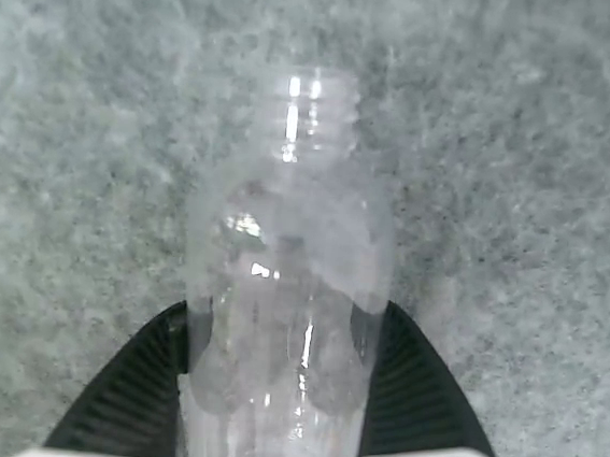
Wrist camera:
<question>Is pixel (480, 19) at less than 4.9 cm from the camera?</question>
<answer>no</answer>
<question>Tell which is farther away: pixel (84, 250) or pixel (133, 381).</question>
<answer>I'd go with pixel (84, 250).</answer>
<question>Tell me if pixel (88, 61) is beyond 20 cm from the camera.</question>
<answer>no</answer>
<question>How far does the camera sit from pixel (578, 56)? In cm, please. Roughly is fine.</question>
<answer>Its depth is about 11 cm.</answer>
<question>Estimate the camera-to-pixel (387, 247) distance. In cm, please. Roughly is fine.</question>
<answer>Close to 12 cm.</answer>
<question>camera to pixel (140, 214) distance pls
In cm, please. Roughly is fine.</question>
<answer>About 12 cm from the camera.</answer>
